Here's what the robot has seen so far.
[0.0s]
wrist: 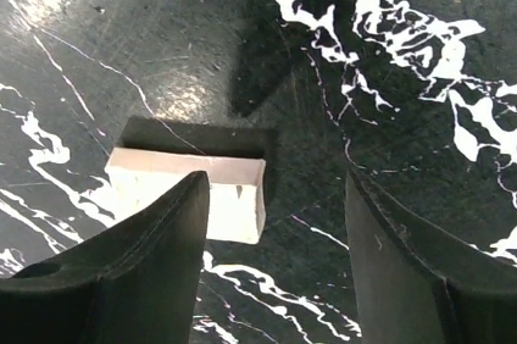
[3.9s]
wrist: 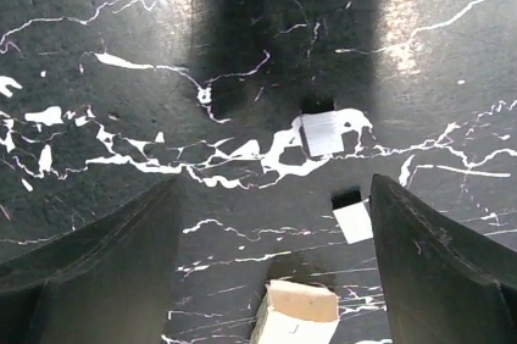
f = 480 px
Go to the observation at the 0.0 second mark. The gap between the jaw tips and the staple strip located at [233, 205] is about 2.3 cm.
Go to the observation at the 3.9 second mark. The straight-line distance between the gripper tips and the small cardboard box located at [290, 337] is 9.3 cm.
